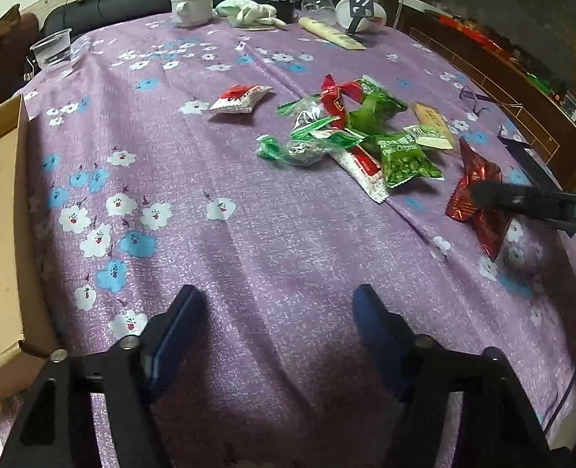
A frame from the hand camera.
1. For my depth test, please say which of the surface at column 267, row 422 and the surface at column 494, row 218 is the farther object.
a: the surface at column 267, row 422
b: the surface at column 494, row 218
b
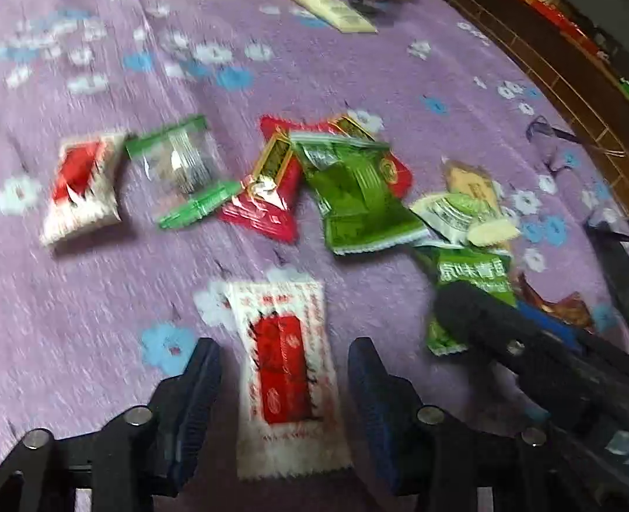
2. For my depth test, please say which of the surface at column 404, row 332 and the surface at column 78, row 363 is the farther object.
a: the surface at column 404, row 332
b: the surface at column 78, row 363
a
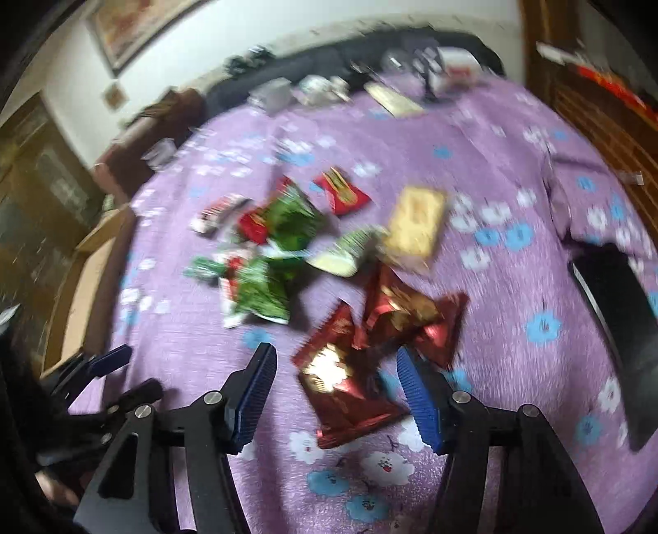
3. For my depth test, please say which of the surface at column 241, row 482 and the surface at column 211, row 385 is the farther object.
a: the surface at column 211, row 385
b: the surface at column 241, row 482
a
